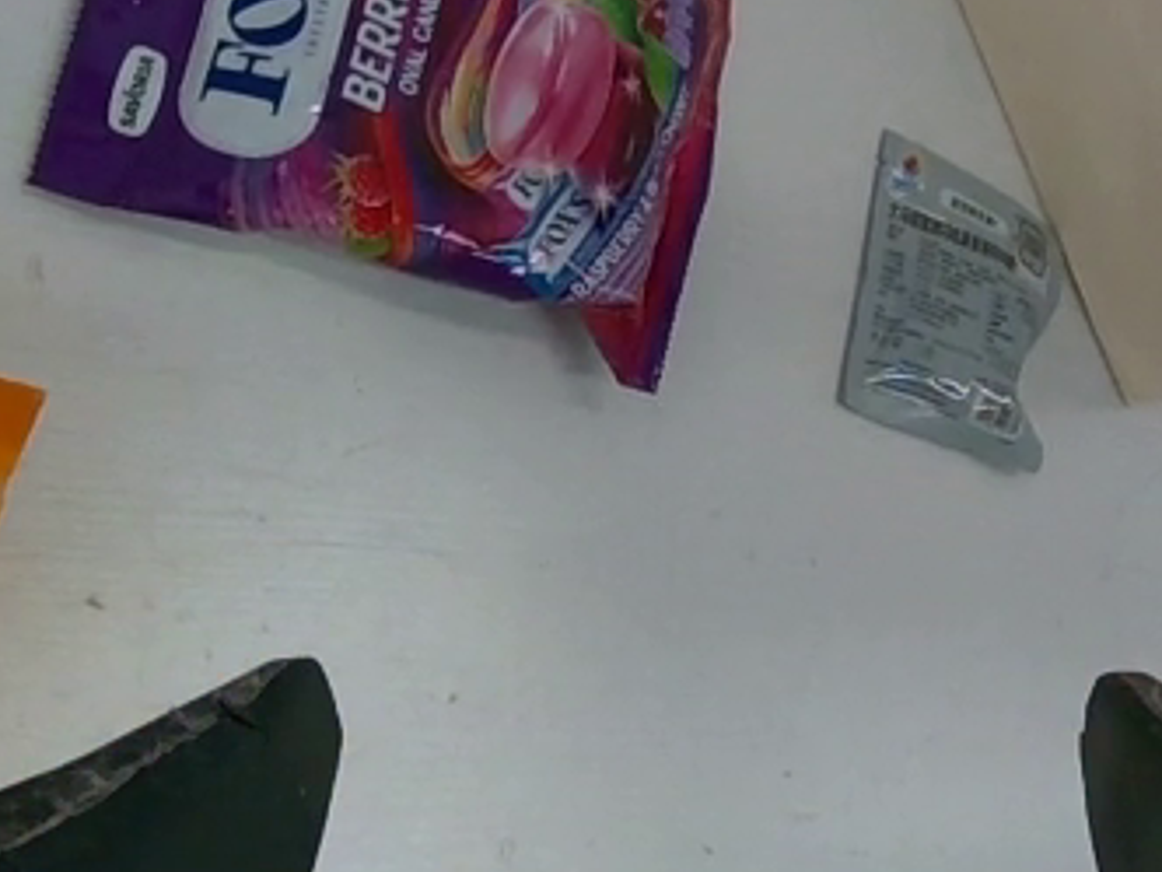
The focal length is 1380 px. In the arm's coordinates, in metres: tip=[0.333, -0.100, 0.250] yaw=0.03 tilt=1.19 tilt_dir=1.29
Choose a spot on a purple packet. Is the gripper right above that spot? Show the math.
Purple packet: at (337, 43)
Where the gripper would land: (163, 765)
Error right in the picture ≈ 0.018 m
Error up in the picture ≈ 0.183 m
Picture right, in the arm's axes = (cos(yaw), sin(yaw)) = (cos(0.03), sin(0.03)) = (1.000, 0.030)
Picture up, in the arm's axes = (-sin(yaw), cos(yaw)) = (-0.030, 1.000)
Move = error right × picture right + error up × picture up = 0.018 × (1.000, 0.030) + 0.183 × (-0.030, 1.000) = (0.013, 0.184) m
Goal = tip + move = (0.333, -0.100) + (0.013, 0.184) = (0.346, 0.084) m
Distance to move = √(0.013² + 0.184²) = 0.184 m
Lined up (within 0.02 m)? 0.184 ≥ 0.02, so no
